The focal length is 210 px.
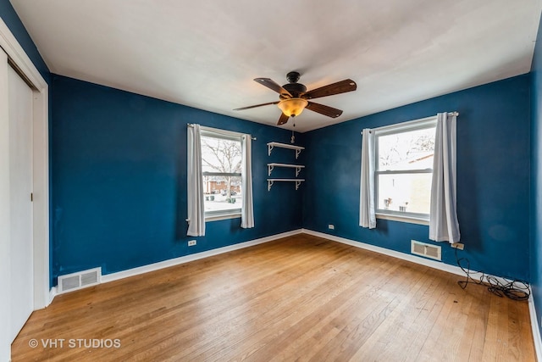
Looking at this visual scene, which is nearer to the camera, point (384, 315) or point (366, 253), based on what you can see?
point (384, 315)

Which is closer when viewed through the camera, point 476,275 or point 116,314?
point 116,314

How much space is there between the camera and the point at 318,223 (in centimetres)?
484

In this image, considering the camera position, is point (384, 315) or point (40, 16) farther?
point (384, 315)

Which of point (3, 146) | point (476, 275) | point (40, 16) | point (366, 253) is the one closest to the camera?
point (3, 146)

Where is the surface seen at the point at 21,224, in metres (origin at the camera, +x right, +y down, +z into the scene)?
(-2.18, 0.38, 1.86)

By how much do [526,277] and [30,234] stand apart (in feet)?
17.1

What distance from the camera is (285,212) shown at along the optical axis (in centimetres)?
483

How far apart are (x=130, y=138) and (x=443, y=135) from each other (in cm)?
425

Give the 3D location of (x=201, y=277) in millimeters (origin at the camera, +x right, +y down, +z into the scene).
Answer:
(-924, 1277, 2824)

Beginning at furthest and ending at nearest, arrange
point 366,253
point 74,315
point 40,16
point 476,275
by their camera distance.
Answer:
point 366,253 → point 476,275 → point 74,315 → point 40,16

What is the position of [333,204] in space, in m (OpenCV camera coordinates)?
(1.32, 0.50, 4.52)

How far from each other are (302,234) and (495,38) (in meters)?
4.20

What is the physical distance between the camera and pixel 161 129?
3.15 meters

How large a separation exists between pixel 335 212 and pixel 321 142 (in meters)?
1.54

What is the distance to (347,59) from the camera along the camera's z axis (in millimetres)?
2131

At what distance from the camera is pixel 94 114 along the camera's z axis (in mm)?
2654

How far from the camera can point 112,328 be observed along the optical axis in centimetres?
185

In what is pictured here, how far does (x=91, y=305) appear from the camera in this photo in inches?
86.3

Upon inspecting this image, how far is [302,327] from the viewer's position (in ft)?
6.14

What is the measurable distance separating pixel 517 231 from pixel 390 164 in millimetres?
1693

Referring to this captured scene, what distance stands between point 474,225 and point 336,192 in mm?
2139

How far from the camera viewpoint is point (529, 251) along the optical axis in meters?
2.37
